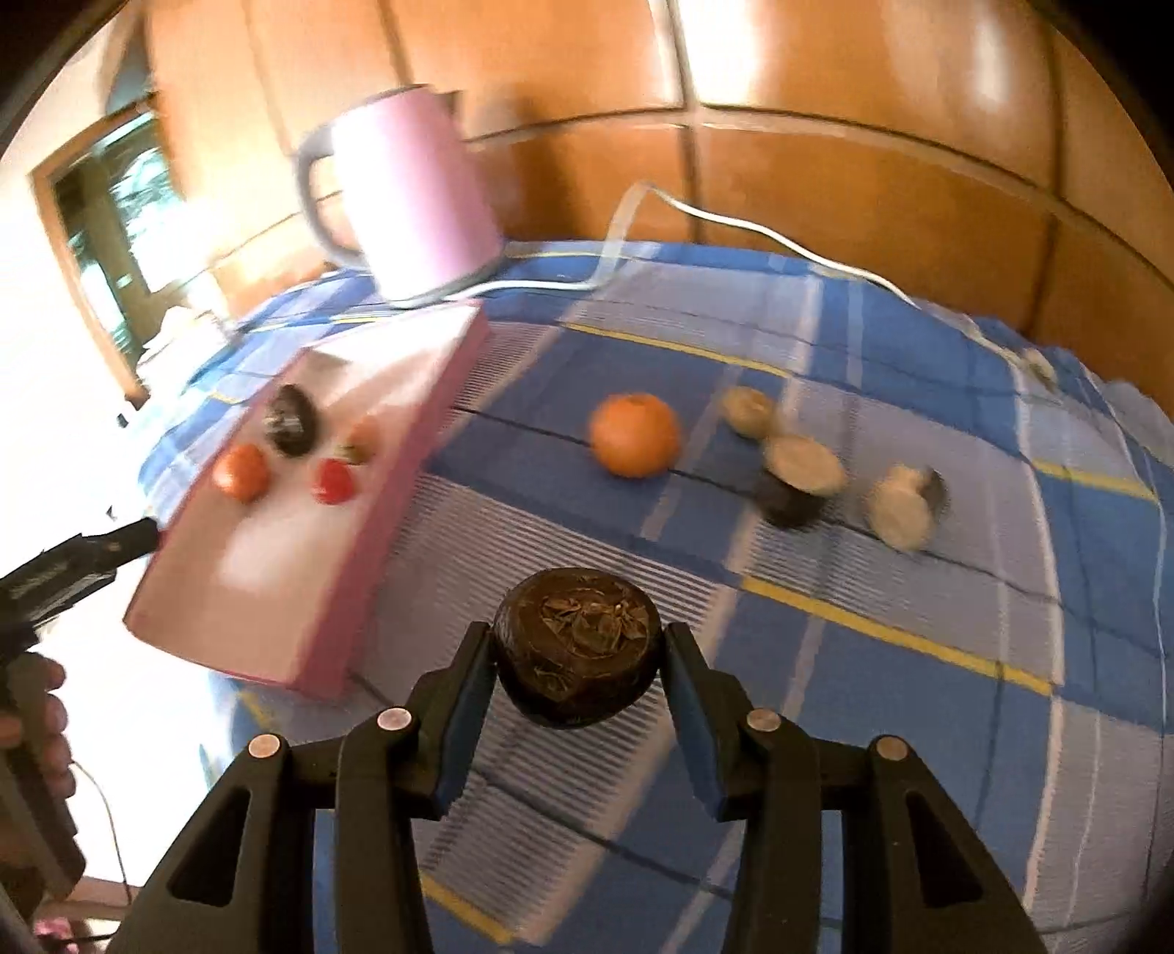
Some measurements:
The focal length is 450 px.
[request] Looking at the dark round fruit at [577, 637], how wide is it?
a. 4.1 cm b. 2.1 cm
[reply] a. 4.1 cm
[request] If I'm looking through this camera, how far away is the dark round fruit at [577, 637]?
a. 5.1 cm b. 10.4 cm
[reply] b. 10.4 cm
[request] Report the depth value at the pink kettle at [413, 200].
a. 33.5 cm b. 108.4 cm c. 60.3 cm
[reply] a. 33.5 cm
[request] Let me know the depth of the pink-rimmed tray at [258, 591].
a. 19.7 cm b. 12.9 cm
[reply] a. 19.7 cm
